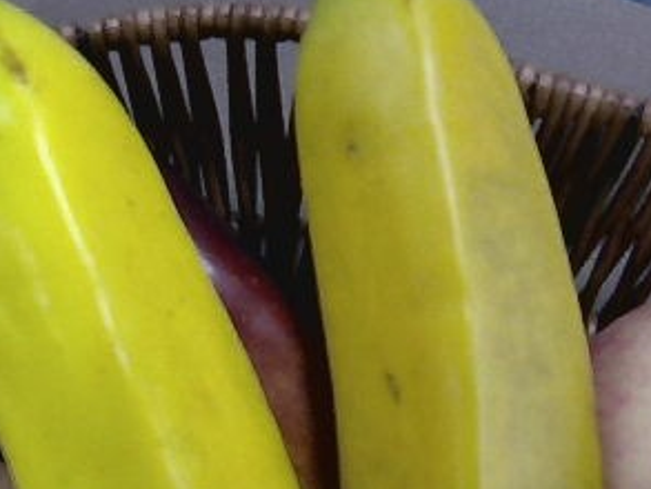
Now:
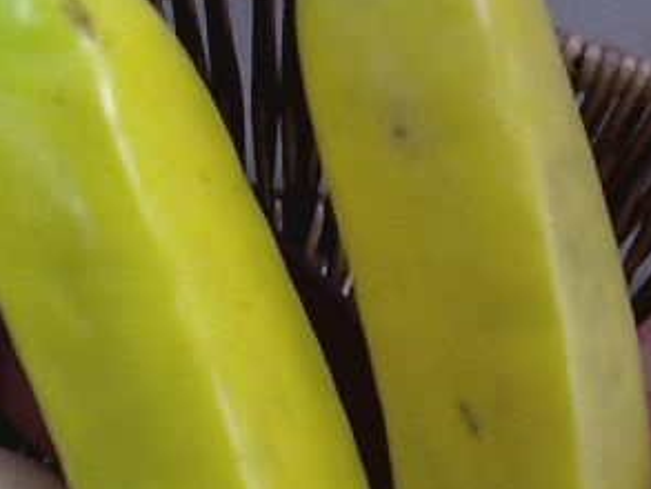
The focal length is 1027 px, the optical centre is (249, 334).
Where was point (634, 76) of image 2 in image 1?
[585, 102]
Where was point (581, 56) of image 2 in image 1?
[534, 85]
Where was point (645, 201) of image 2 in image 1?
[606, 218]
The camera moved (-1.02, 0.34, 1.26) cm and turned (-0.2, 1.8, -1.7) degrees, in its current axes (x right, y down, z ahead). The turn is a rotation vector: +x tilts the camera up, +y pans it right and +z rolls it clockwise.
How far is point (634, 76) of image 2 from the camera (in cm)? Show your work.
Same point in image 1: (585, 102)
Lens distortion: small
Corrected for the turn = (585, 102) rotated by (0.2, -1.8, 1.7) degrees = (557, 110)
Parallax in x = 557 - 634 = -77 px
Pixels from centre = 557 - 249 = 308 px
Depth = (focal length · move right - pixels from centre · move ahead) / parallax = (1027 · (-1.02) - 308 · 1.26) / (-77) = (-1047.54 - 388.08) / (-77) = -1435.62 / (-77) = 18.6 cm
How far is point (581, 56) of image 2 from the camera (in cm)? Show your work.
Same point in image 1: (534, 85)
Lens distortion: small
Corrected for the turn = (534, 85) rotated by (0.2, -1.8, 1.7) degrees = (507, 91)
Parallax in x = 507 - 581 = -74 px
Pixels from centre = 507 - 249 = 258 px
Depth = (focal length · move right - pixels from centre · move ahead) / parallax = (1027 · (-1.02) - 258 · 1.26) / (-74) = (-1047.54 - 325.08) / (-74) = -1372.62 / (-74) = 18.5 cm
